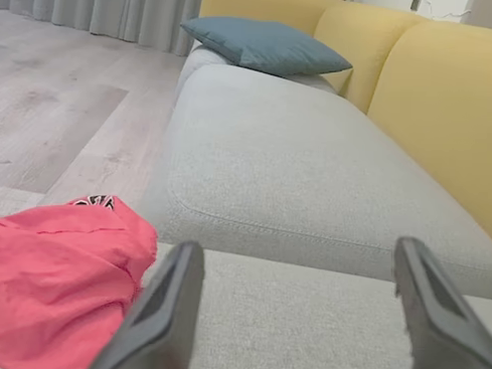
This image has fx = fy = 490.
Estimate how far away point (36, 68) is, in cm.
221.5
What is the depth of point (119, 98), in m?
2.17
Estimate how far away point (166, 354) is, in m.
0.08
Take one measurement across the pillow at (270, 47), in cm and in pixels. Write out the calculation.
Real size ≈ 64.8 cm
Edges: (181, 24), (348, 67)
Size in pixels = √((348 − 181)² + (67 − 24)²) = 172 px
